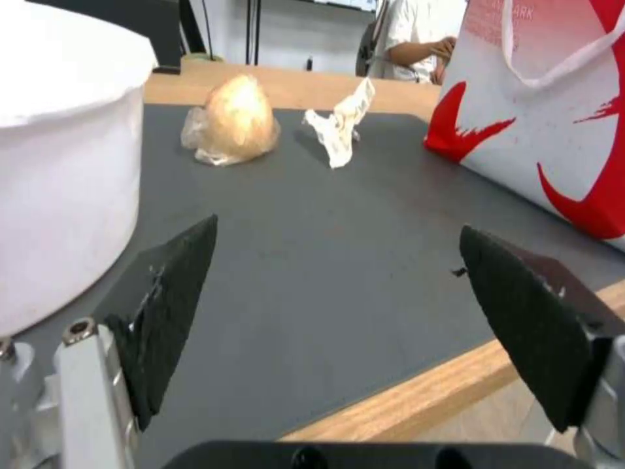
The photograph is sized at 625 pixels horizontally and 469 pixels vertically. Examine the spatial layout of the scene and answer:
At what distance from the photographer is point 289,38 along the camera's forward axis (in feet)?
9.636

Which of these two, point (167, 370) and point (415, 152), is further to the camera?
point (415, 152)

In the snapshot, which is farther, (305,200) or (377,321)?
(305,200)

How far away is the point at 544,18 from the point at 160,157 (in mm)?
400

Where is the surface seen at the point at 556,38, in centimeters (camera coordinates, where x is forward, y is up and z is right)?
(31.5, 14.6, 24.4)

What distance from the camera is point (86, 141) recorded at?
146mm

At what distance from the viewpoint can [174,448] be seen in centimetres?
13.8

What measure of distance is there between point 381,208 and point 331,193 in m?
0.052

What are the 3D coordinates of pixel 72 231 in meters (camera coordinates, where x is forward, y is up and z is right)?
(0.158, 0.001, -0.120)

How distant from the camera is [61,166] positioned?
5.49 inches

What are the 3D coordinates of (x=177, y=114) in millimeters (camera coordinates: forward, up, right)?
(403, 115, -172)

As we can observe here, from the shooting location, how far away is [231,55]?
273.2 cm

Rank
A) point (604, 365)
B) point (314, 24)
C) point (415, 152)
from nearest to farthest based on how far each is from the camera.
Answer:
point (604, 365) < point (415, 152) < point (314, 24)

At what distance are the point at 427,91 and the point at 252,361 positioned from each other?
831mm

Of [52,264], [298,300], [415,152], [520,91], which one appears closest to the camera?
[52,264]

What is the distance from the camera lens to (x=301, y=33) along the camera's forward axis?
296.6 cm

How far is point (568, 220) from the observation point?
1.224ft

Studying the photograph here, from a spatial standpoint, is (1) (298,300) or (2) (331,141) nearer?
(1) (298,300)

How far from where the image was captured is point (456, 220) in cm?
33.9

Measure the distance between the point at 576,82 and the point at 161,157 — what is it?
0.413 m

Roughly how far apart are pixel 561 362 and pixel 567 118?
1.099 feet

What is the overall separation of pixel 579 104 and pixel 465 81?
13.6 cm

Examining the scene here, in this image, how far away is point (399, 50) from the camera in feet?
6.448
